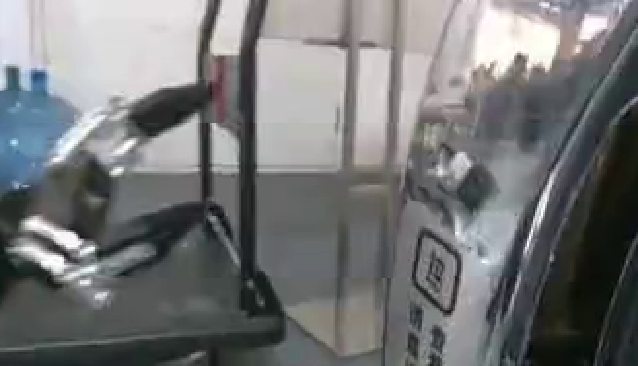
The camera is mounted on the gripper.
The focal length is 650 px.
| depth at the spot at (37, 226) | 36.5cm |
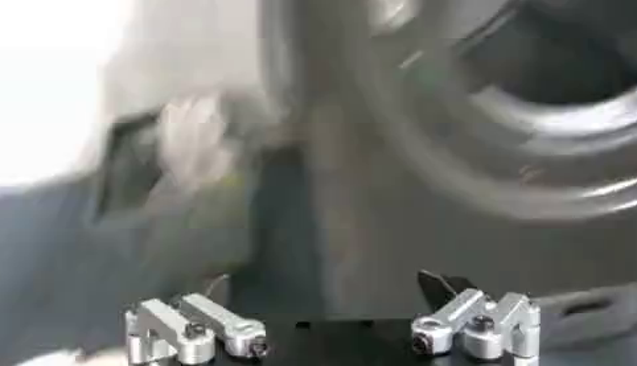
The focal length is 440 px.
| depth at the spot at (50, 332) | 84.0cm |
